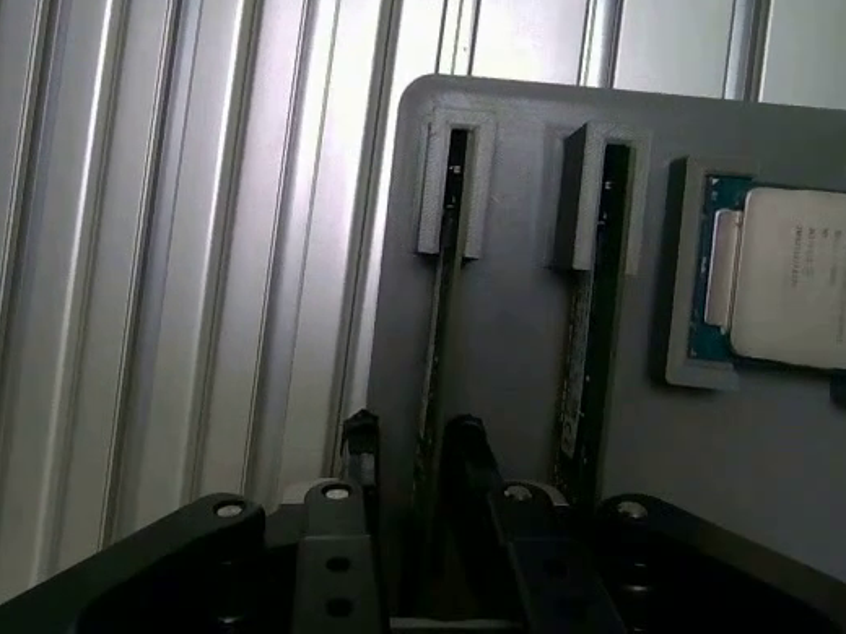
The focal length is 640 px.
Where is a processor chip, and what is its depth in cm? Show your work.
Pixel: (807, 285)
Edge pixels: (803, 365), (816, 190)
Apparent size = sqrt((816 - 803)**2 + (365 - 190)**2) = 175 px
Physical size ~ 4.2 cm
Distance from the camera = focal length * physical size / apparent size = 640 * 4.2 / 175 = 15.4 cm
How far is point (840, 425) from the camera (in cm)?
16.4
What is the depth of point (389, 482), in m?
0.172
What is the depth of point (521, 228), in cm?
17.2
